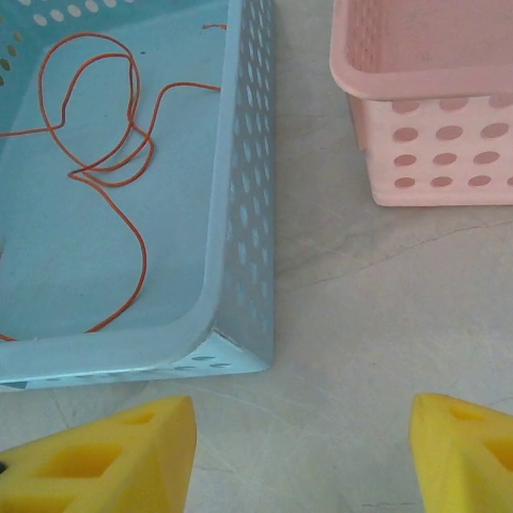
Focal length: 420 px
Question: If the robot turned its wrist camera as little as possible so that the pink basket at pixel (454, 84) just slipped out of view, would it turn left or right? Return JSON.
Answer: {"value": "left"}

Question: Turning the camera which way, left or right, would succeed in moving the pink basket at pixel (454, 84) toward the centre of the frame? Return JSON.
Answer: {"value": "right"}

